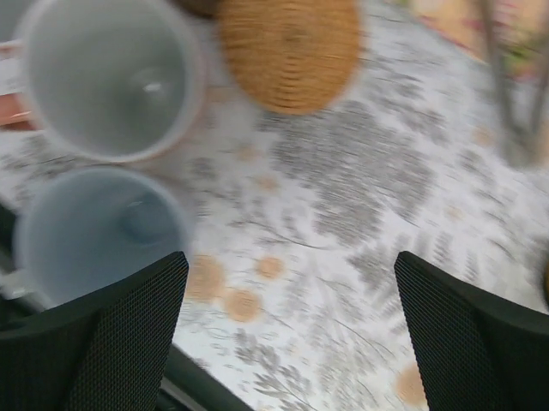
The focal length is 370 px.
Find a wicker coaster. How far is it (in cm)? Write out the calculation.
Location: (290, 38)
Edge pixels: (226, 56), (358, 56)
Span in the image = 358 − 226 = 132 px
Actual span ≈ 9.8 cm
Distance = focal length × actual span ÷ span in the image = 370 × 9.8 ÷ 132 = 27.5 cm
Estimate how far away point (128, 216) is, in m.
0.261
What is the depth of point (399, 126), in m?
0.294
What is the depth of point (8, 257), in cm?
27.5
